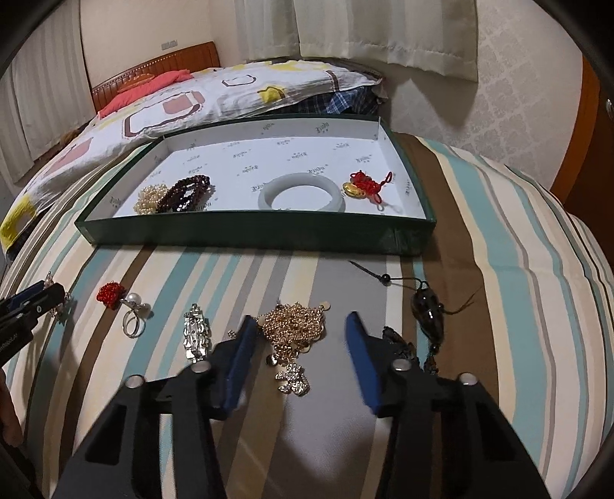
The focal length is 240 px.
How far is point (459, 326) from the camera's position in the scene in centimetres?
11.6

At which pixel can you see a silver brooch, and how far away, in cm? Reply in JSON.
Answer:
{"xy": [197, 334], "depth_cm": 12.4}

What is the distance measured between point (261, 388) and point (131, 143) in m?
0.647

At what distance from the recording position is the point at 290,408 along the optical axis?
10.0 centimetres

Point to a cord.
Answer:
[460, 310]

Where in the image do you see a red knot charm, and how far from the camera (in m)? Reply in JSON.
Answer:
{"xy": [368, 184], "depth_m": 0.190}

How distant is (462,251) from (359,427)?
5.74 inches

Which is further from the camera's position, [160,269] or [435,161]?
[435,161]

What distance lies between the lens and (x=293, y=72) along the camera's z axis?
633 mm

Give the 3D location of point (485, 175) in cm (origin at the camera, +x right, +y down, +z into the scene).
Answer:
(24.1, -11.4, 21.6)

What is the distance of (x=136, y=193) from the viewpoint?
0.239m

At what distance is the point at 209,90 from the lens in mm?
569

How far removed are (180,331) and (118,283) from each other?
7.8 centimetres

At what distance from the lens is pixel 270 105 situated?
1.914ft

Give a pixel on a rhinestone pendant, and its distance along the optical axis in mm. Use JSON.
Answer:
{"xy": [293, 377], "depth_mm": 109}

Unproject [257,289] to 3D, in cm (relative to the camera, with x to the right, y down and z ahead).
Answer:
(-2.6, 1.7, 14.5)

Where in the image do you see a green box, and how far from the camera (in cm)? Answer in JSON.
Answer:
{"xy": [245, 236], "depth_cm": 15.5}

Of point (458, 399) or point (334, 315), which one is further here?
point (334, 315)

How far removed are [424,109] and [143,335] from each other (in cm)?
95.4

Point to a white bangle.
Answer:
(301, 189)

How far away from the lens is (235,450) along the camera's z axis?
85 millimetres

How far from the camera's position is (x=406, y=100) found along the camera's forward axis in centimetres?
65.5
